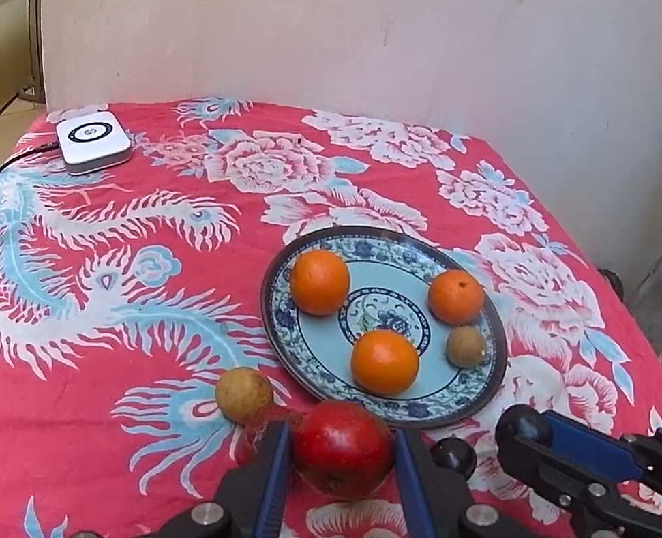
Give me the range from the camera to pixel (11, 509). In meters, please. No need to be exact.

0.12 m

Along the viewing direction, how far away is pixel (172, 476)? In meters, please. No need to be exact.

0.15 m

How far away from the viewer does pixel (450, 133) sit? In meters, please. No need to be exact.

0.52 m

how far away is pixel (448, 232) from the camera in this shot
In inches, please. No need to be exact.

14 in

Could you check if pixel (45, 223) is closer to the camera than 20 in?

Yep

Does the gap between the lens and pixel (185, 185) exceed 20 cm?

Yep

